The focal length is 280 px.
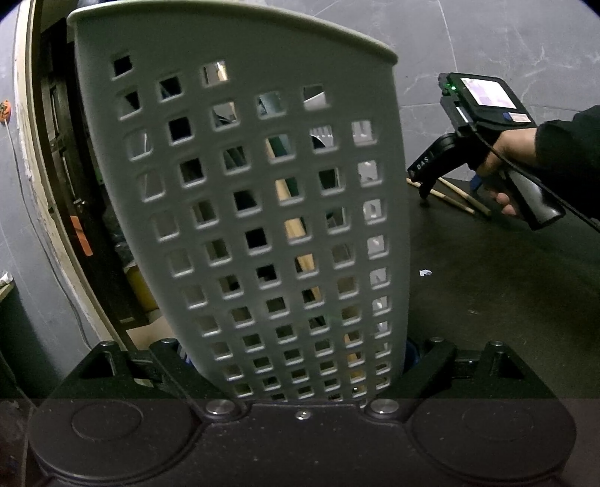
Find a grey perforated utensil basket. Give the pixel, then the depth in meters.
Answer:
(240, 187), 0.061 meters

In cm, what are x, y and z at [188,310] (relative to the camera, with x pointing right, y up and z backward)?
(-3.1, -1.4, -7.0)

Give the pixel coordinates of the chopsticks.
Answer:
(455, 202)

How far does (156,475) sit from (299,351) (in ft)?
0.19

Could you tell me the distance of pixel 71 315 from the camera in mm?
662

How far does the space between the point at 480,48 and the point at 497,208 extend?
27.1cm

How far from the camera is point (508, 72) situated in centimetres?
26.8

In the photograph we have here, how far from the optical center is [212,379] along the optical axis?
0.08 meters

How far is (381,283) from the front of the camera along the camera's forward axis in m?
0.08

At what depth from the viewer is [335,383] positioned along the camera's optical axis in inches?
3.78

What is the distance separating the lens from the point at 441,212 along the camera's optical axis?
323mm

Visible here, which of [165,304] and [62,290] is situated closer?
[165,304]

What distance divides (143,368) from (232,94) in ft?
0.30

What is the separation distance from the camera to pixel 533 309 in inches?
5.72

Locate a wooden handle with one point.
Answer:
[296,225]

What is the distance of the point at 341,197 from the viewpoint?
6.7 cm

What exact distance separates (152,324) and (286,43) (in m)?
1.76

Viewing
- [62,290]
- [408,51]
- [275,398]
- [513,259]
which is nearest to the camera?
[275,398]

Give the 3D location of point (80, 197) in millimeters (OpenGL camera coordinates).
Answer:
(-1229, 336, -1161)

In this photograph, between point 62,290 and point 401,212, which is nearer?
point 401,212
